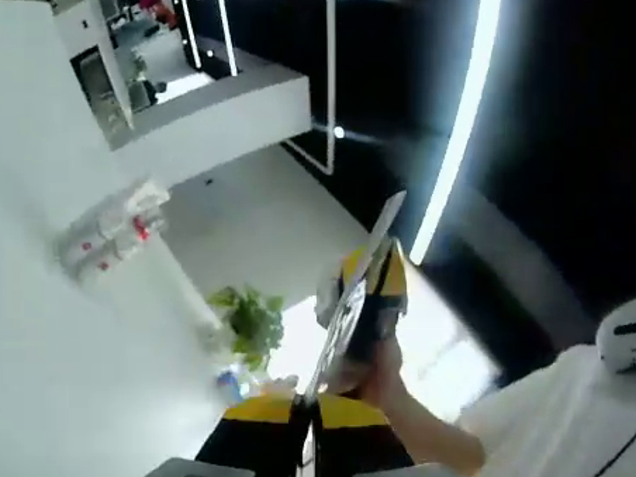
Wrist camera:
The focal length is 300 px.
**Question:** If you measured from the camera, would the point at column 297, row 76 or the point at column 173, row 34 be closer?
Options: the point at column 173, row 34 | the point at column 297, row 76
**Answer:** the point at column 297, row 76

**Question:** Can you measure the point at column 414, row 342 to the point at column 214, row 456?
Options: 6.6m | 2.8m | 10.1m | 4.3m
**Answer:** 2.8m

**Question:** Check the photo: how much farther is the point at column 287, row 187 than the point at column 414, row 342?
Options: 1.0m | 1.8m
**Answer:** 1.0m

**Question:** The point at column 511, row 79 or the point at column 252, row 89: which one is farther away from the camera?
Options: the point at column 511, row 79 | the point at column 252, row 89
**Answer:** the point at column 252, row 89

